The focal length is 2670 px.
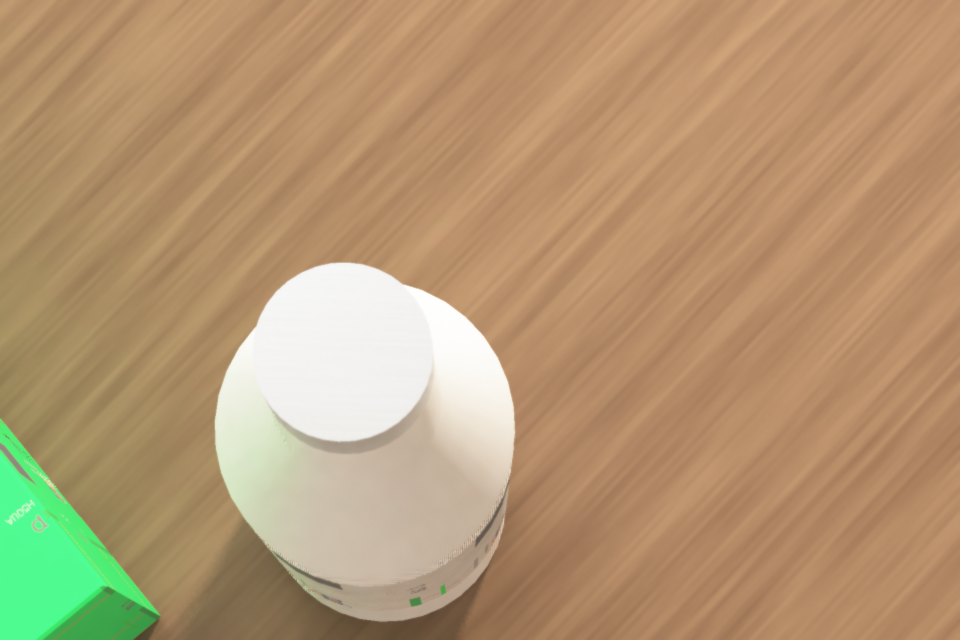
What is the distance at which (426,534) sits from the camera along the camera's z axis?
519 millimetres

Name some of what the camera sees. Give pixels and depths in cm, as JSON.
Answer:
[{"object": "bottle", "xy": [368, 442], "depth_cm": 44.6}]

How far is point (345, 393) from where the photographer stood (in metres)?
0.442

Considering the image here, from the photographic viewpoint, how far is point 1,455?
1.875 ft

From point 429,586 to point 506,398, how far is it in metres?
0.070

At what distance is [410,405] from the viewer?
44.1cm

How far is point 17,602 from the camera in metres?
0.565

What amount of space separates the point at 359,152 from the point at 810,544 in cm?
15.2

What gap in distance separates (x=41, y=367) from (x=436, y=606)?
118 millimetres

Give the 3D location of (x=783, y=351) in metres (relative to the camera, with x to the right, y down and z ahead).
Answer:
(0.077, 0.008, 0.677)

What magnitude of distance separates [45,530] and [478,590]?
0.449ft

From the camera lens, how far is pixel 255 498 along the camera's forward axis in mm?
520

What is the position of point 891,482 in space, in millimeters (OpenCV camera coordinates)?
(103, 41, 672)

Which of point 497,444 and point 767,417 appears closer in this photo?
point 497,444

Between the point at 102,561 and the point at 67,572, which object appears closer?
the point at 67,572

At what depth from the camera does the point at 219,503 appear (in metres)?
0.670

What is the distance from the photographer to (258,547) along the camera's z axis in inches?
26.31

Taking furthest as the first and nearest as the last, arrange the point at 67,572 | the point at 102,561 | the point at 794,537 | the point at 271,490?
1. the point at 794,537
2. the point at 102,561
3. the point at 67,572
4. the point at 271,490
